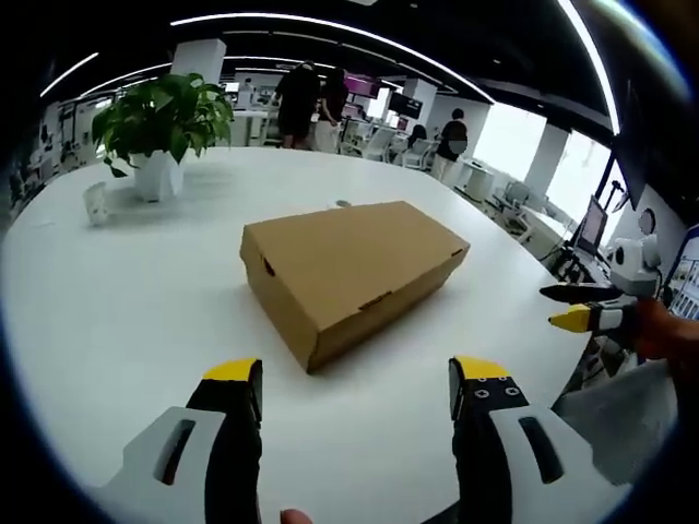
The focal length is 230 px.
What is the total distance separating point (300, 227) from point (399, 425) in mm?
243

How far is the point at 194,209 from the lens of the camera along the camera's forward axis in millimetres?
393

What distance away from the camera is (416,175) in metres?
1.122

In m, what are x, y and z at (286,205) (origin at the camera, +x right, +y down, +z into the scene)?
(-0.158, -0.122, 0.489)

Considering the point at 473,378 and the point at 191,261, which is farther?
the point at 191,261

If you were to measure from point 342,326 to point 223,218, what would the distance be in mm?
350

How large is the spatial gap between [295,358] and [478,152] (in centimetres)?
631.9

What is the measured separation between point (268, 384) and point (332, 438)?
8.1 centimetres

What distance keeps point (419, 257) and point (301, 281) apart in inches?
5.86

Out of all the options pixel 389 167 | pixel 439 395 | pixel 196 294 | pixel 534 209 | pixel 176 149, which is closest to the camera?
pixel 439 395

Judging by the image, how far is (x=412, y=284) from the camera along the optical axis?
241mm

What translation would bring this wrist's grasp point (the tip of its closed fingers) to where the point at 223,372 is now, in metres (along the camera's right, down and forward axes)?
(-0.058, 0.000, -0.042)

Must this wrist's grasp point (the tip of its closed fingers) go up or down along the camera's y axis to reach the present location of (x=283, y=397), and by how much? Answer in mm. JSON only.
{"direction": "down", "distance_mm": 82}

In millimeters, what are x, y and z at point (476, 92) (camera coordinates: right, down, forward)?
(3134, -4433, 4271)

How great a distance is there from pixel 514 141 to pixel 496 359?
19.066 feet

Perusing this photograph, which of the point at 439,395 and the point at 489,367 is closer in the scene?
the point at 489,367

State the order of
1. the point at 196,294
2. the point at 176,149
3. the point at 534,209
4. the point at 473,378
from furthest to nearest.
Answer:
the point at 534,209
the point at 176,149
the point at 196,294
the point at 473,378

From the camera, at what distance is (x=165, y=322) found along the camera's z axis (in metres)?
0.197

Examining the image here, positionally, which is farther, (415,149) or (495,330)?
(415,149)

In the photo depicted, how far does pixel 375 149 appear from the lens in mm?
2546

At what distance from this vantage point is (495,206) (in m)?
4.192

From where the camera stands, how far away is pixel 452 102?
5.235 meters

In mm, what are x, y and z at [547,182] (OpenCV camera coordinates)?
(3950, -1616, 3384)

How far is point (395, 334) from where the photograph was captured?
286 millimetres

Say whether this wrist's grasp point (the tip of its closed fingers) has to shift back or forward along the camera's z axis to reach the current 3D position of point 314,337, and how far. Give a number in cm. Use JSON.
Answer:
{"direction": "forward", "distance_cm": 4.5}

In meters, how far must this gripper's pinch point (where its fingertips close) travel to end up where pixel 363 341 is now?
0.149

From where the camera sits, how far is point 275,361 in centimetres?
21.5
